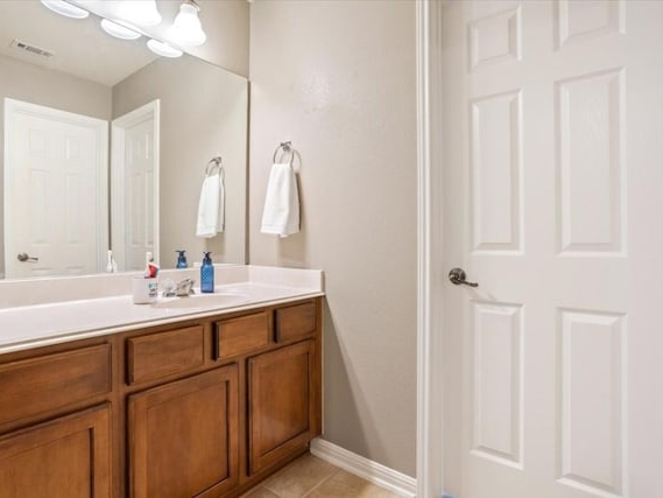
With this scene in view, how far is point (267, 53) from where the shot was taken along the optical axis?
215 cm

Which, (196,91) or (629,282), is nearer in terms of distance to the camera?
(629,282)

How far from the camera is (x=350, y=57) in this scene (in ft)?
5.90

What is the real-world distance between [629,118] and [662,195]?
0.88ft

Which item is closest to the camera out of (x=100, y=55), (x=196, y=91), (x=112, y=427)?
(x=112, y=427)

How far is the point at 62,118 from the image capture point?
1.54 metres

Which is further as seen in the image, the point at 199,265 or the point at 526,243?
the point at 199,265

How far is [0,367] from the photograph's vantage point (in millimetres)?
936

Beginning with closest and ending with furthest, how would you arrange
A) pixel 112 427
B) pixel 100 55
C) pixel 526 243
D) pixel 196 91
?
pixel 112 427 < pixel 526 243 < pixel 100 55 < pixel 196 91

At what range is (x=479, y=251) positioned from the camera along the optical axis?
1515 millimetres

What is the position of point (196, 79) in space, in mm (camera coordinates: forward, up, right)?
(2005, 898, -718)

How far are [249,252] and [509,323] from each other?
143 centimetres

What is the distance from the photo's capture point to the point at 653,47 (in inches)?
46.6

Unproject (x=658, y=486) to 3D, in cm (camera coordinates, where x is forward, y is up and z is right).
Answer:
(120, -75, 103)

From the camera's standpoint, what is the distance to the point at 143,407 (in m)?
1.22

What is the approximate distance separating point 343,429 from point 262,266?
96 centimetres

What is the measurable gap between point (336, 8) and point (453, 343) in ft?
5.46

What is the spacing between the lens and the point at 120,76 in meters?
1.71

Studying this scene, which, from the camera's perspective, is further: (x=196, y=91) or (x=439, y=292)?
(x=196, y=91)

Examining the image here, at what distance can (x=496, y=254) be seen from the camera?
147cm

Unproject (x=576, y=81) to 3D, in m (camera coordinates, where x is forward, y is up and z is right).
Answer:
(1.31, 0.58, 0.85)

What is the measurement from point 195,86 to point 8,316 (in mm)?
1366

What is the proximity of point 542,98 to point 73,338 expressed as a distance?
5.61 ft
